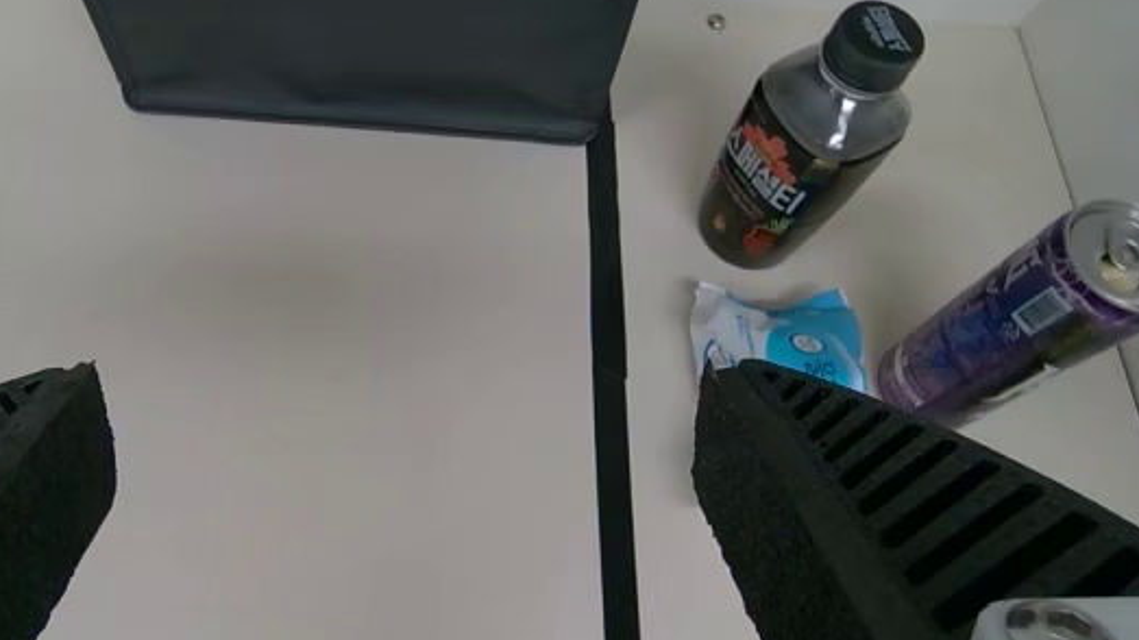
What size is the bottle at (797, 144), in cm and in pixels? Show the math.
Actual span: about 16.3 cm
Endpoints: (708, 245), (911, 18)
Span in the image = sqrt((911 - 708)^2 + (245 - 18)^2) = 305 px
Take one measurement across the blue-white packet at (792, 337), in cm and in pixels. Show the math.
Actual span: about 8.6 cm
Endpoints: (690, 332), (860, 341)
Span in the image = sqrt((860 - 690)^2 + (341 - 332)^2) = 170 px
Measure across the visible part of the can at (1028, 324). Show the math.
Actual span: about 5.5 cm
Endpoints: (998, 266), (1054, 372)
Span in the image = sqrt((1054 - 998)^2 + (372 - 266)^2) = 120 px
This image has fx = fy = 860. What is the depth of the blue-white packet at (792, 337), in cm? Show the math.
Distance from the camera = focal length * actual span / span in the image = 860 * 8.6 / 170 = 43.5 cm
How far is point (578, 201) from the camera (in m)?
0.518
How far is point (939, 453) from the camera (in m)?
0.086
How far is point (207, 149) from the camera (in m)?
0.512
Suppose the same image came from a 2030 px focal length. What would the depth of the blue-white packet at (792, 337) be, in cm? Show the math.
Distance from the camera = focal length * actual span / span in the image = 2030 * 8.6 / 170 = 102.7 cm
